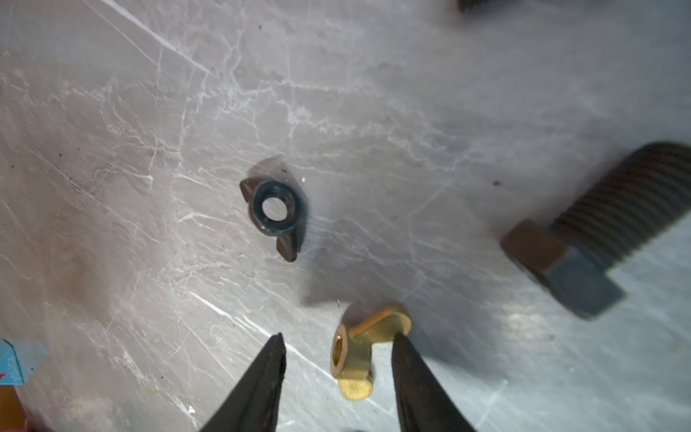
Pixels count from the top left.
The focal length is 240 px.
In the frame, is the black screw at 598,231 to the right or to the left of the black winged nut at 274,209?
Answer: right
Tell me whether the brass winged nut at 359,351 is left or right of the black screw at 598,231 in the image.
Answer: left
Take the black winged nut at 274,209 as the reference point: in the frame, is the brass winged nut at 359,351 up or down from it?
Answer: down
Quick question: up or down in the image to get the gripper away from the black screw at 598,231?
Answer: down
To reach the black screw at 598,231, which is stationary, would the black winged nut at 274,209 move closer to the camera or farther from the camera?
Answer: closer
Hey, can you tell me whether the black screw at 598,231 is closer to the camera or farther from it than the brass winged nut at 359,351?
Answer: closer
